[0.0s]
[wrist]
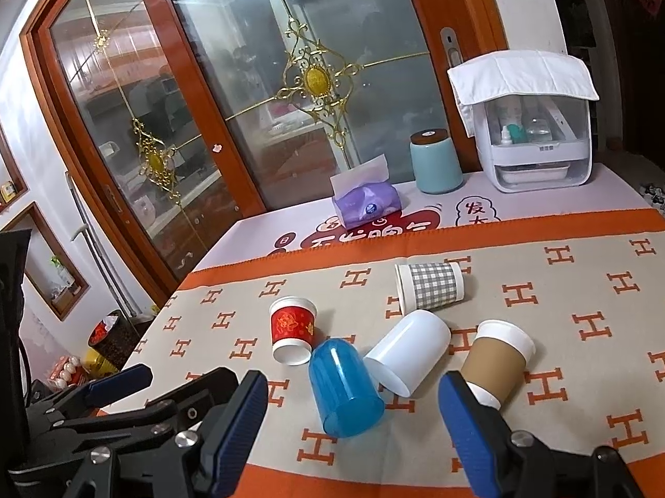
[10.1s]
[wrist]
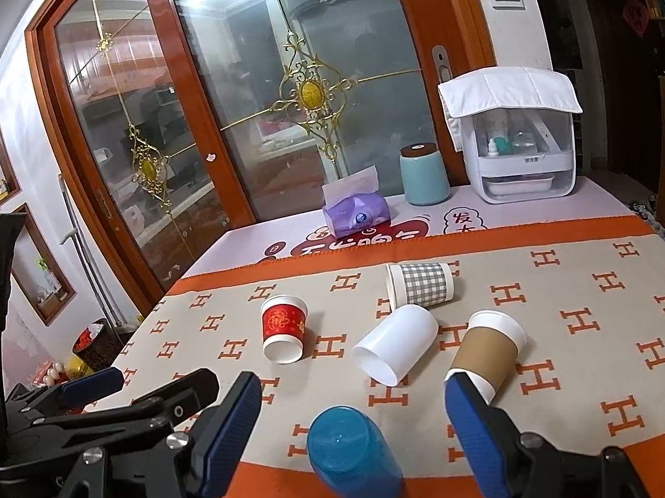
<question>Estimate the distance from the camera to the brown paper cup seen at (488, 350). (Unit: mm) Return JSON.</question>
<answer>{"estimate_mm": 289}</answer>
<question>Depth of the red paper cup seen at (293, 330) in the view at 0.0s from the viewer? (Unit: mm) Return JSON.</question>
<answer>{"estimate_mm": 422}</answer>
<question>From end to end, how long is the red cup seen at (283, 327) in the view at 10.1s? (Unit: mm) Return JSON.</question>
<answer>{"estimate_mm": 97}</answer>
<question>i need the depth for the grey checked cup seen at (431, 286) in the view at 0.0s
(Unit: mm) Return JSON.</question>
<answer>{"estimate_mm": 404}</answer>
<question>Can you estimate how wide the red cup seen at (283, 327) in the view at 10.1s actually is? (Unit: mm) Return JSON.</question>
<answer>{"estimate_mm": 61}</answer>
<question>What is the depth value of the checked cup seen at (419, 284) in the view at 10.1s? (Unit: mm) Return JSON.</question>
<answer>{"estimate_mm": 416}</answer>
